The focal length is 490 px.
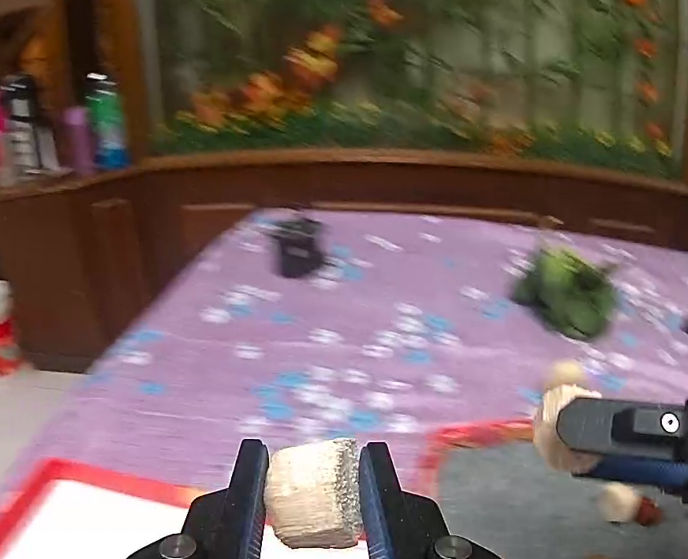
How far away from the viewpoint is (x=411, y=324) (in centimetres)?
51.1

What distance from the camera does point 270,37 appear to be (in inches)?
52.12

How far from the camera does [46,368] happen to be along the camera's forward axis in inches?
65.00

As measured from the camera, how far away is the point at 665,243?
4.540 feet

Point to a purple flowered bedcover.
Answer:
[396, 315]

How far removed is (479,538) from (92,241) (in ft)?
4.919

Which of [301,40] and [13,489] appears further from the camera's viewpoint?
[301,40]

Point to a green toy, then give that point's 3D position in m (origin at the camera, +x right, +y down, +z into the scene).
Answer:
[566, 294], at (0.240, 0.010, 0.487)

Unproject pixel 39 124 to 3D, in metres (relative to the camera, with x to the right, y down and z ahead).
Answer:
(-1.121, -0.624, 1.506)

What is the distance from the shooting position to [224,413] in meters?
0.384

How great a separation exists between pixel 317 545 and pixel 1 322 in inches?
77.28

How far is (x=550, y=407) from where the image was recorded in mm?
151

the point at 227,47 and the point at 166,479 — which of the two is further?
the point at 227,47

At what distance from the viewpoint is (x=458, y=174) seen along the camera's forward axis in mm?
1384

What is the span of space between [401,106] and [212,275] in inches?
39.74

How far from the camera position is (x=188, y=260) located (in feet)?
5.156

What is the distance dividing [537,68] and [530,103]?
120mm

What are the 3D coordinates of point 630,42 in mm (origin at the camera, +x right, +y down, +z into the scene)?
(927, -794, 1239)

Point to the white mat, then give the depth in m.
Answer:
(126, 523), 0.270 m

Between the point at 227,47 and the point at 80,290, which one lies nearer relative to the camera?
the point at 227,47
